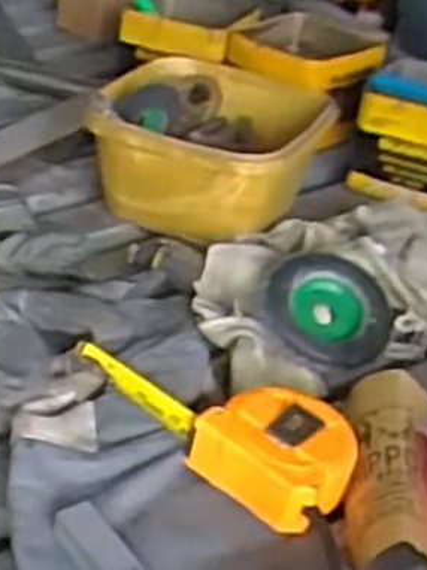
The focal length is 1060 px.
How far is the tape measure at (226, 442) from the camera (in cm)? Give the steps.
Endpoints: (85, 341), (325, 516)
Physical size ≈ 17.2 cm
Size in the image = √((325 − 85)² + (516 − 341)²) = 297 px
Distance from the camera = focal length × physical size / size in the image = 1060 × 17.2 / 297 = 61.4 cm
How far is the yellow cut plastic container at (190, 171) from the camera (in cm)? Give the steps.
Endpoints: (83, 124), (336, 124)
Physical size ≈ 20.7 cm
Size in the image = 336 − 83 = 253 px
Distance from the camera = focal length × physical size / size in the image = 1060 × 20.7 / 253 = 86.7 cm
